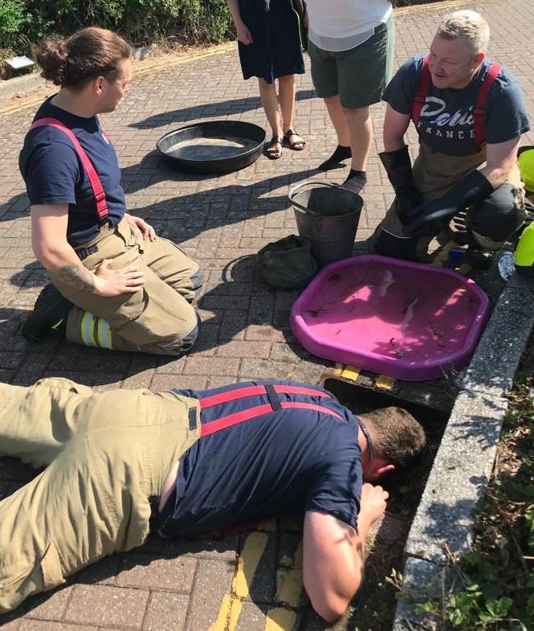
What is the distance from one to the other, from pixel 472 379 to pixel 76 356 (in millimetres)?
2290

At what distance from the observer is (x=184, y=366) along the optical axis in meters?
3.40

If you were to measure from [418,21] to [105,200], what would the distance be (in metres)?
9.34

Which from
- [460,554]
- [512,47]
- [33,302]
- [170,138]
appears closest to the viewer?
[460,554]

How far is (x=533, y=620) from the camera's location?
1864mm

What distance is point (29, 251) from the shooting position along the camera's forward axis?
451 cm

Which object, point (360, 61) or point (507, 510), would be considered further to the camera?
point (360, 61)

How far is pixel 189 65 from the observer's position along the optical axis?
353 inches

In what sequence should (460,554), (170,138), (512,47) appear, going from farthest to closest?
(512,47), (170,138), (460,554)

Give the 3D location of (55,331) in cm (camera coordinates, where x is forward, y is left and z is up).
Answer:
(362, 134, -10)

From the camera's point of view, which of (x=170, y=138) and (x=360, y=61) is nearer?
(x=360, y=61)

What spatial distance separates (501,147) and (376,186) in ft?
5.87

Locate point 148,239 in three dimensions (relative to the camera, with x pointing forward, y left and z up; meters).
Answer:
(3.73, 0.78, 0.49)

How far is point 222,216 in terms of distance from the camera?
4.87 m

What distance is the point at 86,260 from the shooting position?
3.22m

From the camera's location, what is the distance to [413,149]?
5738 millimetres

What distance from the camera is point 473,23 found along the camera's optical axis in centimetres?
307

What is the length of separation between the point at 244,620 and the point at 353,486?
673mm

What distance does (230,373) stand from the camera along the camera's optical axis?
3322mm

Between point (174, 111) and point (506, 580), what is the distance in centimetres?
652

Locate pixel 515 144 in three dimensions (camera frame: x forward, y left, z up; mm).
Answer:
(3393, -1479, 1016)

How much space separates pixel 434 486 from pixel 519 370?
0.94 metres

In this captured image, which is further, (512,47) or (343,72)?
(512,47)
